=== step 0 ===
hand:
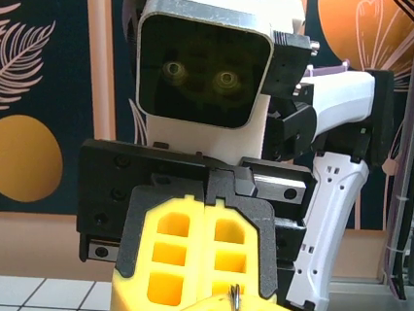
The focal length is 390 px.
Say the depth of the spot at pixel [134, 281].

I'd say 0.110 m.

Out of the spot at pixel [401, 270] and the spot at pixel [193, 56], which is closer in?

The spot at pixel [193, 56] is the nearer one.

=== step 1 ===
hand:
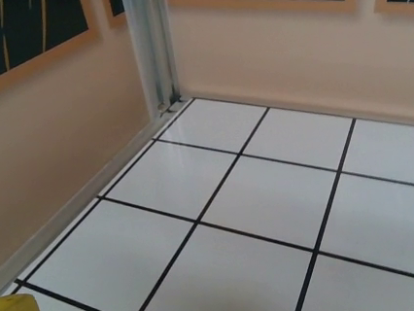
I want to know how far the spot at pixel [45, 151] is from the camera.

It's roughly 0.390 m from the lens.

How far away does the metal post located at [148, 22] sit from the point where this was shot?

The metal post located at [148, 22] sits about 0.494 m away.

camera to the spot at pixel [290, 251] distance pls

0.285 m or so.

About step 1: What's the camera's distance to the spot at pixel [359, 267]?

Roughly 0.265 m from the viewpoint.

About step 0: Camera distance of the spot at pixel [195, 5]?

The spot at pixel [195, 5] sits about 0.125 m away.

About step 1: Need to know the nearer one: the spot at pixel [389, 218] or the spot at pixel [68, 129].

It's the spot at pixel [389, 218].

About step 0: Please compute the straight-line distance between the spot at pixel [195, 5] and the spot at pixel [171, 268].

The distance is about 0.083 m.

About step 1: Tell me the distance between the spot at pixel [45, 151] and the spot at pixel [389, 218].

Estimated: 0.325 m.

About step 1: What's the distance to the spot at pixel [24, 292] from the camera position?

It's 0.291 m away.

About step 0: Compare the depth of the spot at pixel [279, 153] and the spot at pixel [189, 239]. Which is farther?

The farther one is the spot at pixel [279, 153].

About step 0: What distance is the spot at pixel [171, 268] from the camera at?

0.115 m from the camera.

